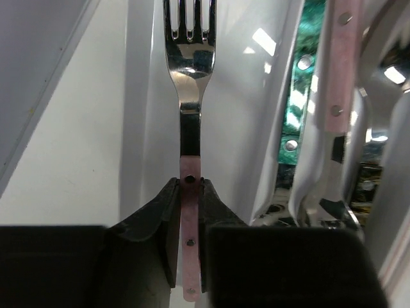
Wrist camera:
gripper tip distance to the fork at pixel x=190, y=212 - 17 mm
